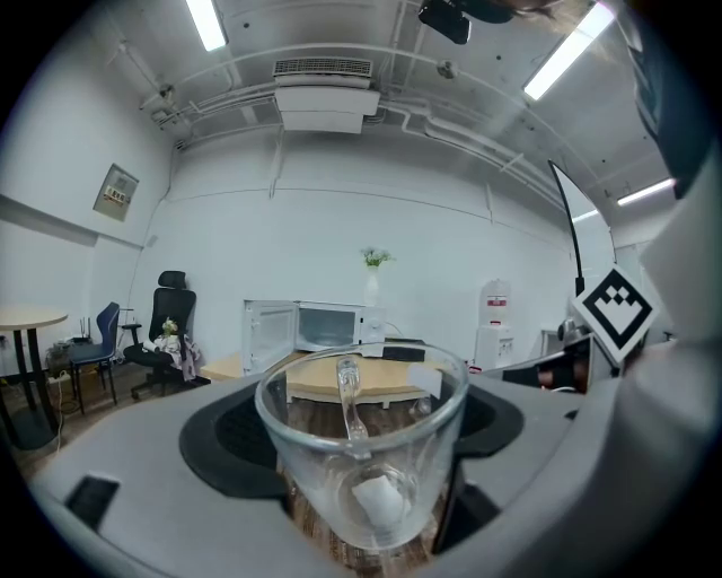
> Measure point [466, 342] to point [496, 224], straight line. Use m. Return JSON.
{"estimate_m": 1.61}
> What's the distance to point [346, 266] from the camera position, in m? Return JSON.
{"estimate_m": 1.58}
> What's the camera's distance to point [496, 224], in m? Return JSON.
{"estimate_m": 1.83}
